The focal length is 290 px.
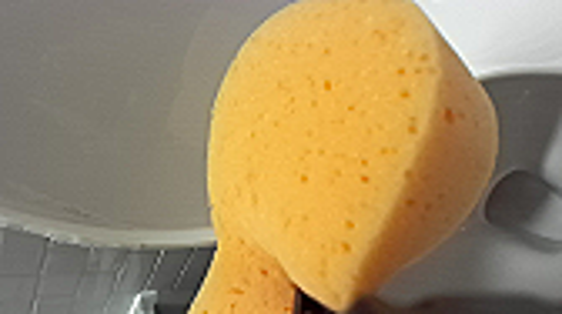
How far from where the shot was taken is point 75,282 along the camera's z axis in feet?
2.263

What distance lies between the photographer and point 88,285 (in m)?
0.711

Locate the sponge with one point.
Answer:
[352, 158]

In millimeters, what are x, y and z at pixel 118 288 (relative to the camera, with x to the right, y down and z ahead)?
(-401, 337, 756)

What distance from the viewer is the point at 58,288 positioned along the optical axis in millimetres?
683

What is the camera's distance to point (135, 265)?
733 millimetres

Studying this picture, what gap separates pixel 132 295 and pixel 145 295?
0.034 meters

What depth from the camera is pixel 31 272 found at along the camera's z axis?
0.629 metres

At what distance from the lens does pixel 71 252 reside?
2.102 feet

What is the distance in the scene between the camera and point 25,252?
59.8cm

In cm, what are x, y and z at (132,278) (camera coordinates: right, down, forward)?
(-36.5, 31.0, 75.4)

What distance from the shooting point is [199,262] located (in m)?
0.819
